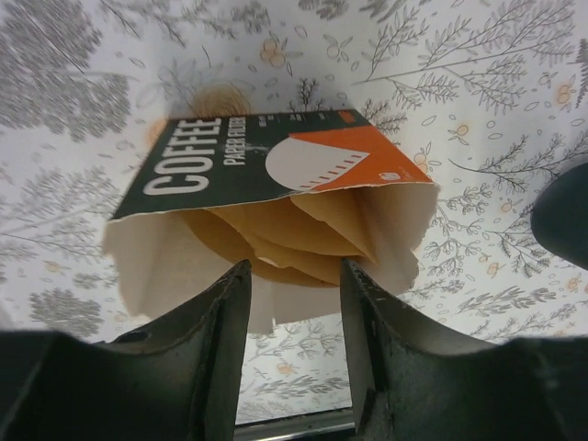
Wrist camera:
How far is the fingertip position from the brown paper coffee filter at (337, 207)? Roughly is fine.
=> about 0.04m
Give me the range from the camera to the box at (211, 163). Roughly is fine.
=> about 0.18m
quick check: the box left or right of the tool tip
=> left
